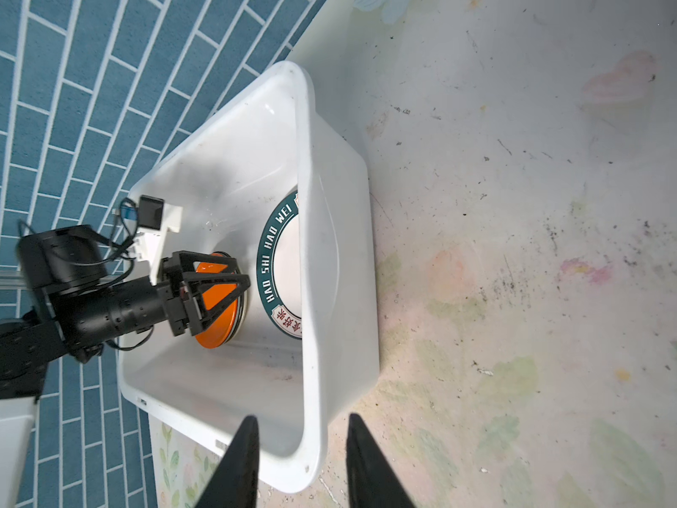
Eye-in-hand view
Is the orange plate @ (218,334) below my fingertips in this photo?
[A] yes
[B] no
B
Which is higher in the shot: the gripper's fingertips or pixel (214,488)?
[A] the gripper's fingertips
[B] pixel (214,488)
A
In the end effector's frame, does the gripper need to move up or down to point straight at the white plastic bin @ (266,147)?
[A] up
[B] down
A
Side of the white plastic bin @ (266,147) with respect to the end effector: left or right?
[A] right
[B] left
B
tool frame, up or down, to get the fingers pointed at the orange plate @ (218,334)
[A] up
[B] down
B
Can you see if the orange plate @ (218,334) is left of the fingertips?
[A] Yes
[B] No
A
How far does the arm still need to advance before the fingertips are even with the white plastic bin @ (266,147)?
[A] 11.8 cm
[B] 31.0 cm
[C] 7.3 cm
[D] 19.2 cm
B
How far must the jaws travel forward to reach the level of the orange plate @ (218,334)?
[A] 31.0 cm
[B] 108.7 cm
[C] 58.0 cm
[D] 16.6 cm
A
